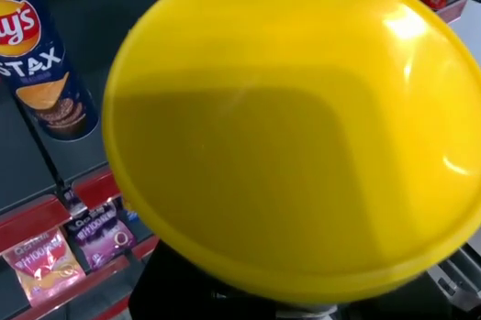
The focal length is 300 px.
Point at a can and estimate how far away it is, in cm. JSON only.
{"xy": [7, 26], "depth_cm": 22.0}
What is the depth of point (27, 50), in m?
0.242
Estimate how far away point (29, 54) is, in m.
0.246
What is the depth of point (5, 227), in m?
0.317
